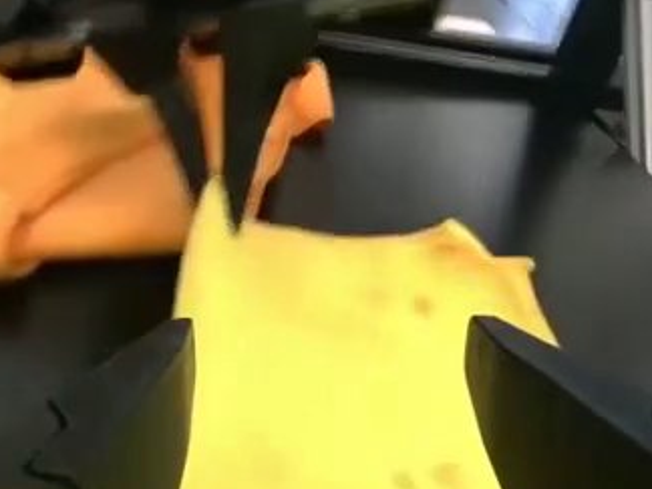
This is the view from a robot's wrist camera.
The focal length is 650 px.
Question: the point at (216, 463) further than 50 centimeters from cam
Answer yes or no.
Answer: No.

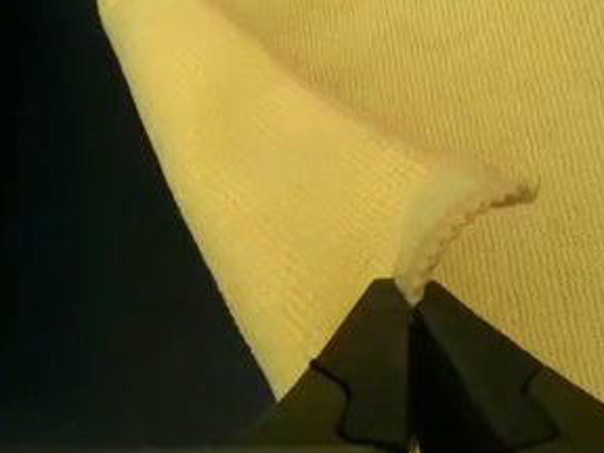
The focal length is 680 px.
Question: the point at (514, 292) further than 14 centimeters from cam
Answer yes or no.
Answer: Yes.

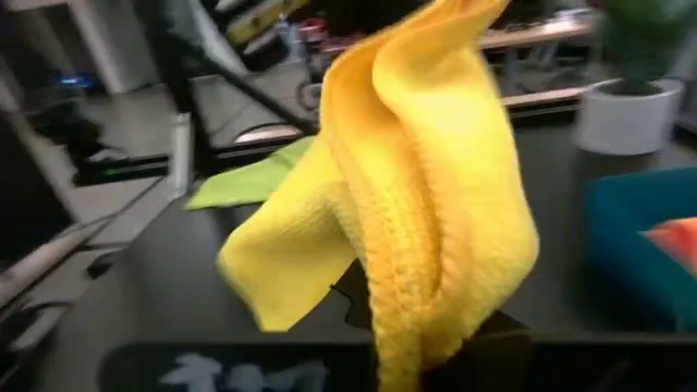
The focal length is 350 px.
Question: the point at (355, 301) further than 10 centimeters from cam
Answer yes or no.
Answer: No.

